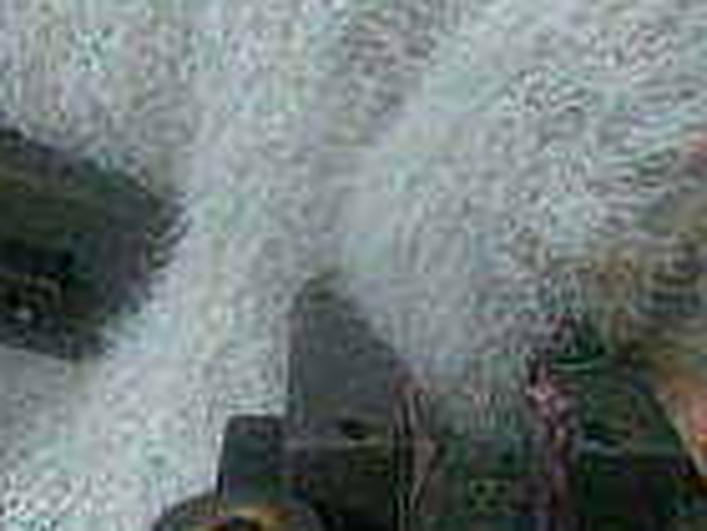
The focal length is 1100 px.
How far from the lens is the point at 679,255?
0.086 m

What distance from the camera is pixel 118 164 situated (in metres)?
0.120

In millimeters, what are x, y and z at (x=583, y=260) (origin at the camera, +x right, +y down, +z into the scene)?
(18, 0, 85)

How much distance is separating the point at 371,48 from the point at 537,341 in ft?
0.124

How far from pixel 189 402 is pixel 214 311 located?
0.034 feet

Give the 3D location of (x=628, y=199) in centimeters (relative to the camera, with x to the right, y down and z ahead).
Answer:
(2.0, -0.5, 8.2)

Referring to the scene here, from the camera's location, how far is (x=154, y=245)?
0.119m

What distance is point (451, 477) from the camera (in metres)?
0.089

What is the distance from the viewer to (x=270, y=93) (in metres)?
0.113

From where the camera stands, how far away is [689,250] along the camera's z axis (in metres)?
0.086

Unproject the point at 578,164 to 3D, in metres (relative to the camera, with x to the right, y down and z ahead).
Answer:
(0.017, -0.008, 0.083)

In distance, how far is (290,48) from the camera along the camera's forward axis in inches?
4.38

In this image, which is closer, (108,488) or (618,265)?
(618,265)

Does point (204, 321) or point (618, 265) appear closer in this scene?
point (618, 265)

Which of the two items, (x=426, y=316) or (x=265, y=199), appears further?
(x=265, y=199)

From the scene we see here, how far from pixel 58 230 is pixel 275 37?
0.100ft

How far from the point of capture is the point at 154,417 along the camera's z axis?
0.392 ft

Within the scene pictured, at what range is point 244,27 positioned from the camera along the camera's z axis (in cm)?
11.2

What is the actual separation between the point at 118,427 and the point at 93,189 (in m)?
0.027

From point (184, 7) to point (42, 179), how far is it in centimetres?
2.3
